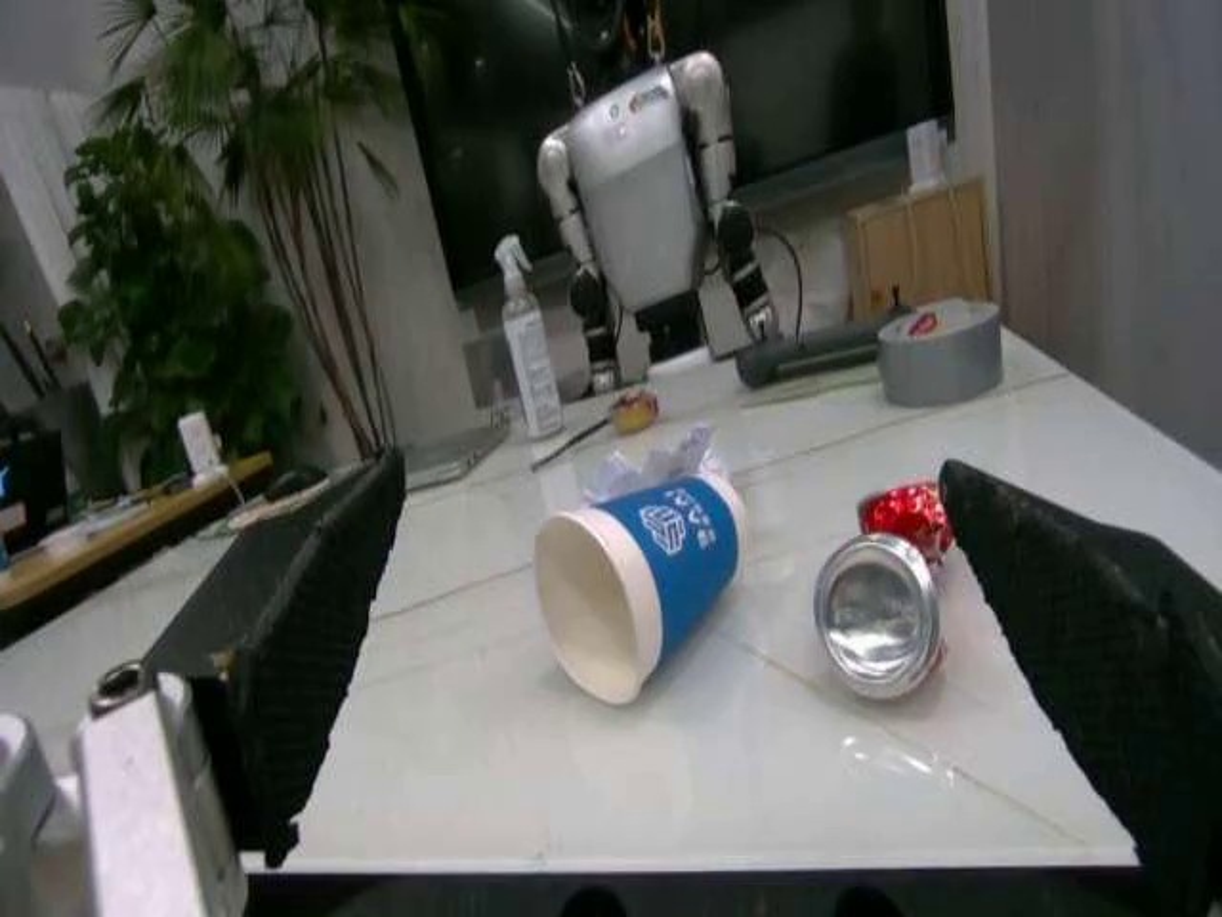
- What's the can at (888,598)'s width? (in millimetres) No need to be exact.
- 53 millimetres
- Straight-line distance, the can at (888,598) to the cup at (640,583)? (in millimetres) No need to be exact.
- They're about 117 millimetres apart.
